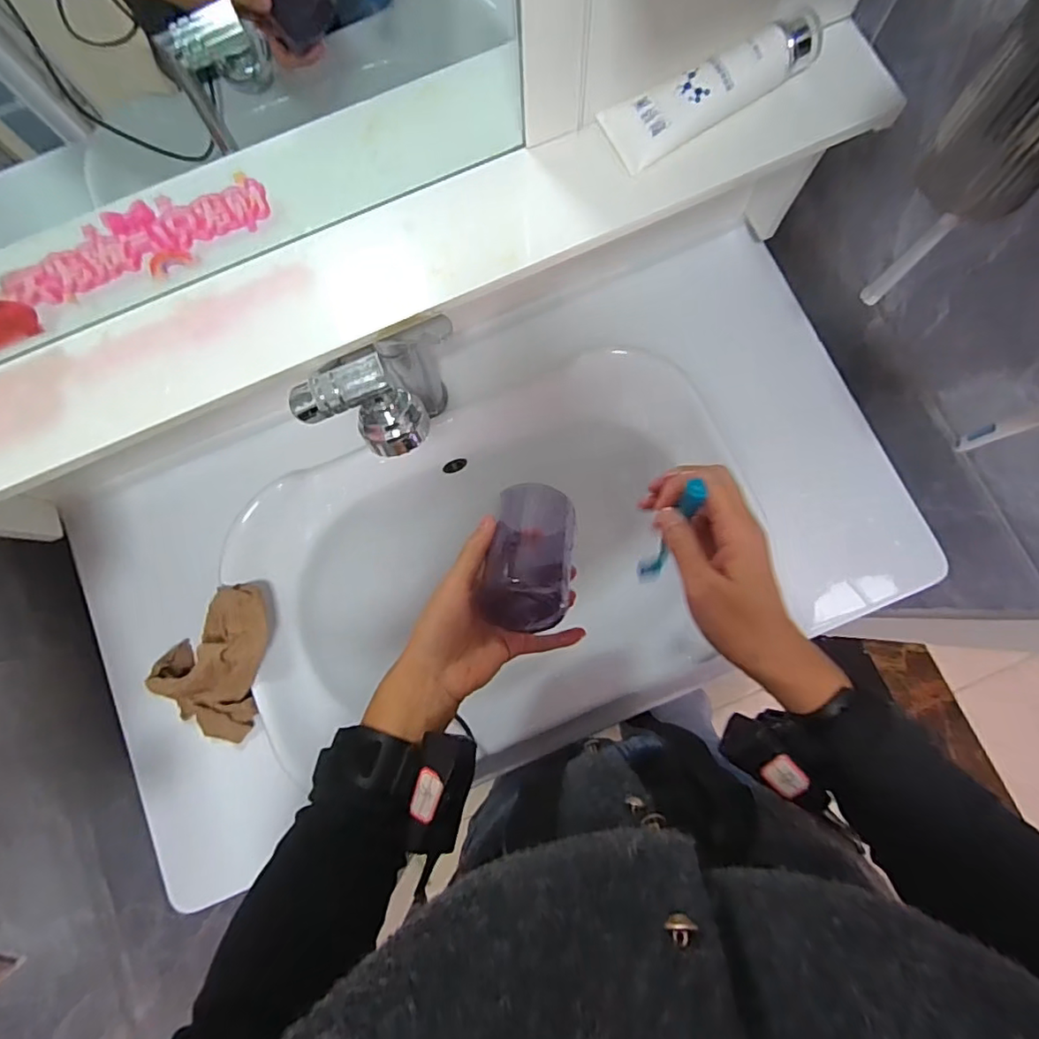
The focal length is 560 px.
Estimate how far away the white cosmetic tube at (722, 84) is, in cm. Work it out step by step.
Edges: (612, 146), (821, 37)
Real span: about 17.7 cm
Span in the image = sqrt((821 - 612)^2 + (146 - 37)^2) = 236 px
Distance = focal length * real span / span in the image = 560 * 17.7 / 236 = 42.0 cm
